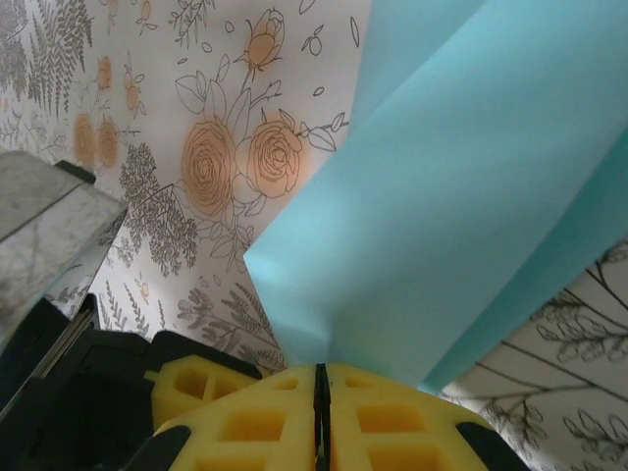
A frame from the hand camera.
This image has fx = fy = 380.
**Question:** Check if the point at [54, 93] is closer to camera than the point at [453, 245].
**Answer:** No

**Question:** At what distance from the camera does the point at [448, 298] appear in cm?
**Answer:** 8 centimeters

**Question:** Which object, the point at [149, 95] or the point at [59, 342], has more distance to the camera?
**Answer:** The point at [149, 95]

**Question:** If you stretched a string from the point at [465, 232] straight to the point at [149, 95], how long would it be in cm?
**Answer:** 17 centimeters

